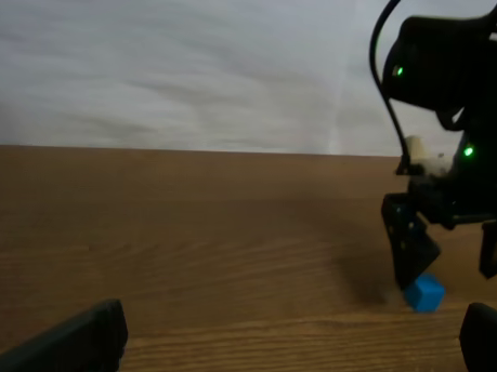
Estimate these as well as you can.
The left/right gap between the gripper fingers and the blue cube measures 12.0cm to the right.
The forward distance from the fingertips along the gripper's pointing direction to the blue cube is 20.0cm.
